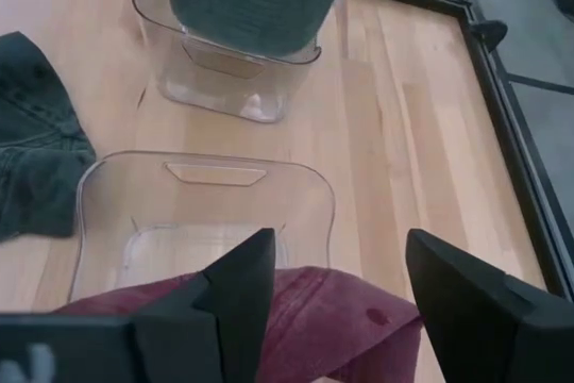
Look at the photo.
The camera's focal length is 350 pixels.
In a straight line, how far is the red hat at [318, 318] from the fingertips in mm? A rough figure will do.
38 mm

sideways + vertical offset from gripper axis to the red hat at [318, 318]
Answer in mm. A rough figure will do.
left 5 mm, down 36 mm

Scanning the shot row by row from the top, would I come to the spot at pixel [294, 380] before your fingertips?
no

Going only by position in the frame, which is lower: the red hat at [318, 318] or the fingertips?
the red hat at [318, 318]

